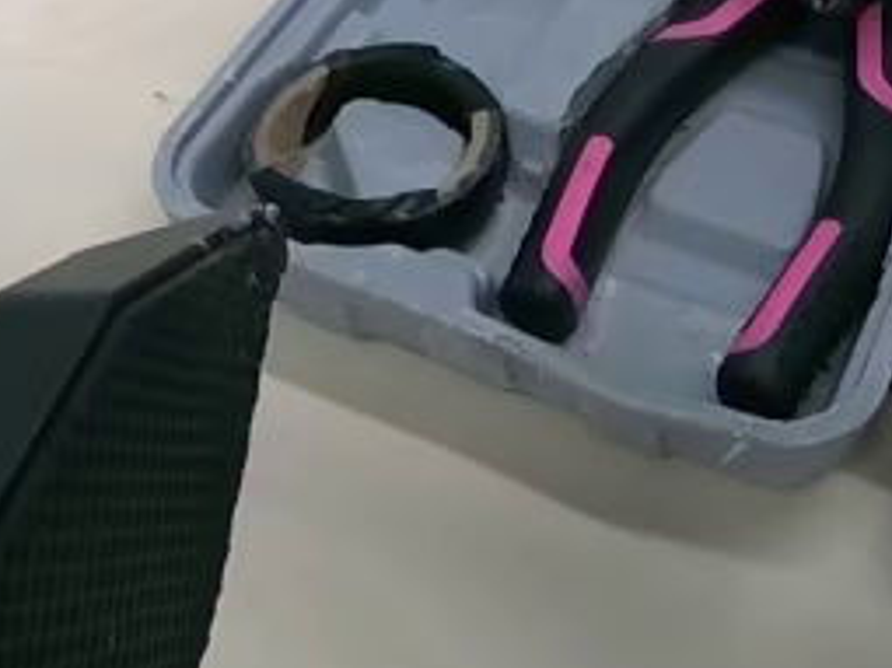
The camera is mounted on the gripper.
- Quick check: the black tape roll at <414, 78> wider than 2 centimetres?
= yes
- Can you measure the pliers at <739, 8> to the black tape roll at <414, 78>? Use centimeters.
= 5.8
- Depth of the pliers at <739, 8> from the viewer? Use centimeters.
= 24.3
